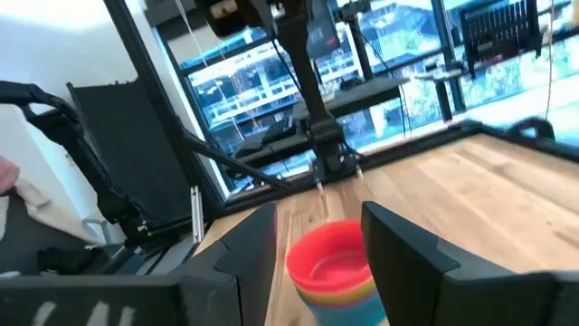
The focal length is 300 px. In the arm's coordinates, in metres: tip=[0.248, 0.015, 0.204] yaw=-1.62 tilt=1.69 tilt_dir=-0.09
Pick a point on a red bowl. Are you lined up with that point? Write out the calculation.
Red bowl: pixel (327, 262)
Where the gripper would land if it went straight down: below the image
Offset right in the image ≈ -0.026 m
Offset up in the image ≈ 0.244 m
Image right, in the arm's axes = (cos(yaw), sin(yaw)) = (cos(-1.62), sin(-1.62)) = (-0.049, -0.999)
Image up, in the arm's axes = (-sin(yaw), cos(yaw)) = (0.999, -0.049)
Move = offset right × image right + offset up × image up = -0.026 × (-0.049, -0.999) + 0.244 × (0.999, -0.049) = (0.245, 0.014) m
New position = tip + move = (0.248, 0.015) + (0.245, 0.014) = (0.493, 0.029) m
Length of the move = √(0.245² + 0.014²) = 0.245 m
Lined up (within 0.02 m)? 0.245 ≥ 0.02, so no
